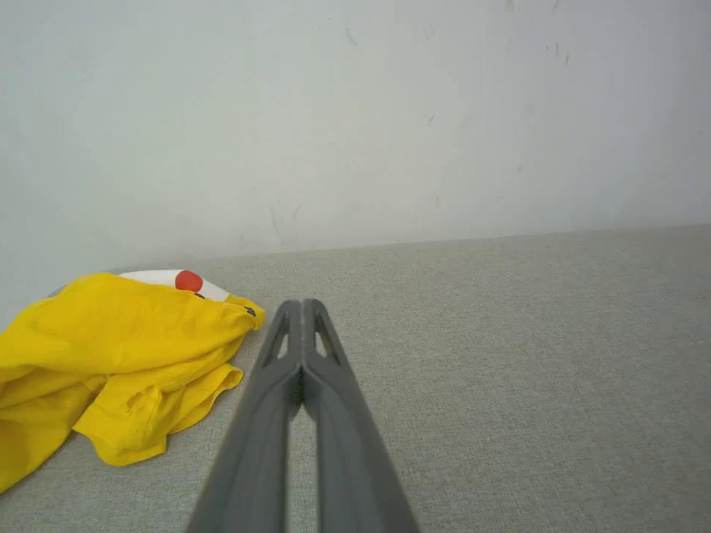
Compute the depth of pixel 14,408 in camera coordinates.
Pixel 14,408 appears at a camera distance of 8.2 in.

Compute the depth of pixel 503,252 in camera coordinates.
Pixel 503,252 appears at a camera distance of 17.4 in.

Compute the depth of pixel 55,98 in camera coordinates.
Pixel 55,98 appears at a camera distance of 16.9 in.

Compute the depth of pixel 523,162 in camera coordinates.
Pixel 523,162 appears at a camera distance of 23.6 in.

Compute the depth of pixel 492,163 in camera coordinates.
Pixel 492,163 appears at a camera distance of 23.2 in.

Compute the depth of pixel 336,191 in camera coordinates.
Pixel 336,191 appears at a camera distance of 22.6 in.

